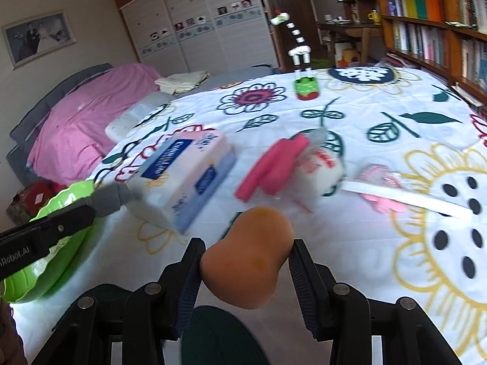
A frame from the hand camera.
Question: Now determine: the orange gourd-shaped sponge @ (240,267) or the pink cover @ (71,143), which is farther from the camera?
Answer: Seen from the camera, of the orange gourd-shaped sponge @ (240,267) and the pink cover @ (71,143) the further one is the pink cover.

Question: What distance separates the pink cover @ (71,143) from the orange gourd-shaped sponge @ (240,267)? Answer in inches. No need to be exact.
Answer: From the pink cover @ (71,143) to the orange gourd-shaped sponge @ (240,267) it is 62 inches.

